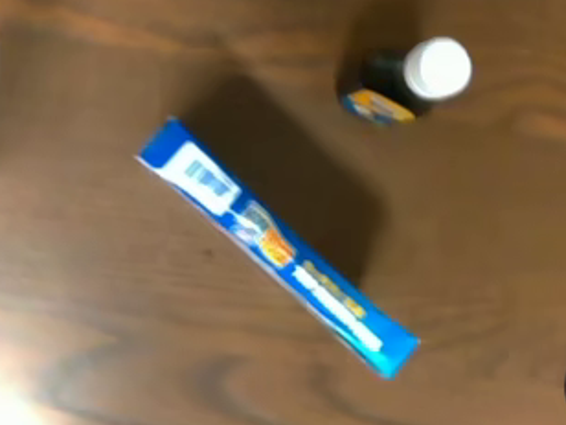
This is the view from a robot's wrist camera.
A hand reaching in from which edge of the photo is more likely to knock the blue box @ (173, 155), right or left? Left.
Poking the blue box @ (173, 155) so it moves away from the image's vertical centre line: right or left side? Right.
